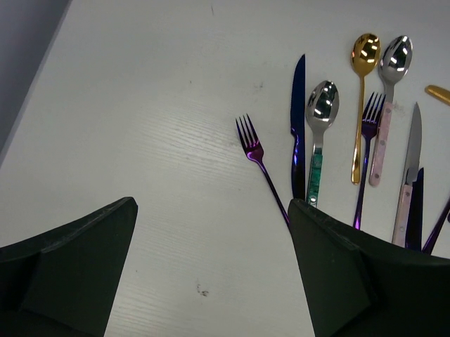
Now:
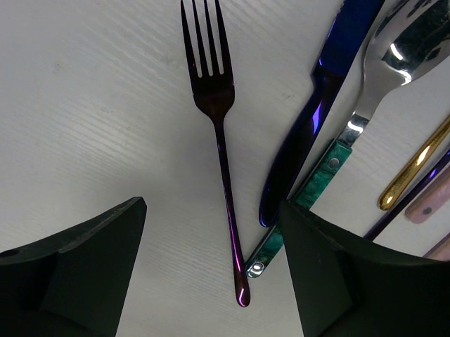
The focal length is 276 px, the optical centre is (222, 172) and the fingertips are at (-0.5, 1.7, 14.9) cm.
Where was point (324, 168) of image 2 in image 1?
[315, 167]
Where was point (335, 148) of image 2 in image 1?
[314, 157]
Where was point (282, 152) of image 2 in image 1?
[293, 169]
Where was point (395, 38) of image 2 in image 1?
[315, 106]
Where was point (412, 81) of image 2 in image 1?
[332, 123]
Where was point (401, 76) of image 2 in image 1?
[324, 120]
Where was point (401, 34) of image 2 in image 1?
[317, 103]
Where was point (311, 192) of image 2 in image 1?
[314, 181]
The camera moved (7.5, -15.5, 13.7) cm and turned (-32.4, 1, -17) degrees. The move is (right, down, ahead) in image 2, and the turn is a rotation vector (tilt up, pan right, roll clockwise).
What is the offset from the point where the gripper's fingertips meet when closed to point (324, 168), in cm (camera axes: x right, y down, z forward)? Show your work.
Match in image 1: (315, 167)
Lens distortion: small
With the camera's turn undone = (315, 167) rotated by (32.4, -1, 17) degrees = (347, 28)
Parallax in y = 28 - 168 = -140 px
Pixels from centre = 28 - 172 = -144 px
Depth = (focal length · move down - pixels from centre · move ahead) / parallax = (276 · (-15.5) - (-144) · 13.7) / (-140) = (-4278 - (-1972.8)) / (-140) = -2305.2 / (-140) = 16.5 cm
Right of the camera = (x - centre x) · depth / focal length = (324 - 222) · 16.5 / 276 = 6.1 cm
Down from the camera = (y - centre y) · depth / focal length = (168 - 172) · 16.5 / 276 = -0.2 cm
From the fingertips = (right, down, depth) - fingertips = (6.1, -0.2, 16.5) - (-0.5, 1.7, 14.9) = (6.6, -1.9, 1.6) cm
Would closing now pinch that exact spot? no
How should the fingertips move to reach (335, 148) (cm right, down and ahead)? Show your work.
Match in image 1: (314, 157)
Lens distortion: small
With the camera's turn undone = (314, 157) rotated by (32.4, -1, 17) degrees = (352, 15)
Parallax in y = 15 - 148 = -133 px
Pixels from centre = 15 - 172 = -157 px
Depth = (focal length · move down - pixels from centre · move ahead) / parallax = (276 · (-15.5) - (-157) · 13.7) / (-133) = (-4278 - (-2150.9)) / (-133) = -2127.1 / (-133) = 16.0 cm
Right of the camera = (x - centre x) · depth / focal length = (335 - 222) · 16.0 / 276 = 6.6 cm
Down from the camera = (y - centre y) · depth / focal length = (148 - 172) · 16.0 / 276 = -1.4 cm
From the fingertips = (right, down, depth) - fingertips = (6.6, -1.4, 16.0) - (-0.5, 1.7, 14.9) = (7.1, -3.1, 1.1) cm
Would closing now pinch that exact spot? no
